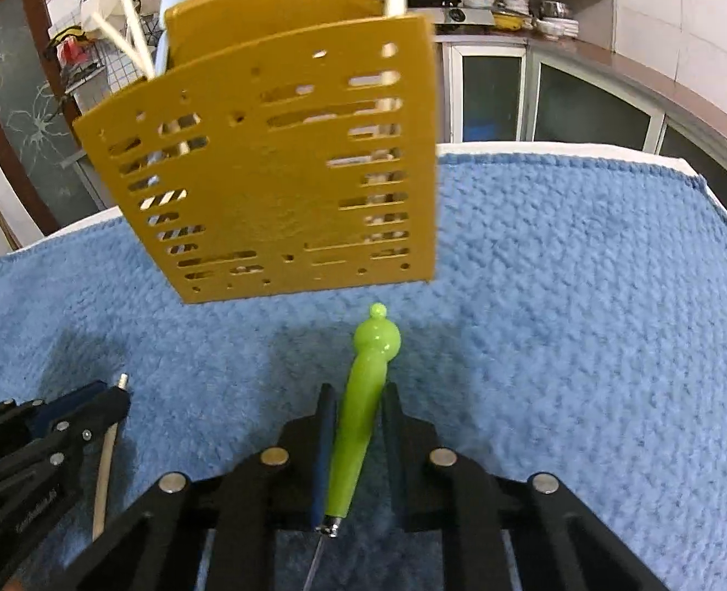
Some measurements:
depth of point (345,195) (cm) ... 14
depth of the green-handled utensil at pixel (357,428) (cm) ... 11
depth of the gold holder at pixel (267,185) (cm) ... 13
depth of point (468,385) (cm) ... 14
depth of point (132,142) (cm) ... 11
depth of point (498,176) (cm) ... 23
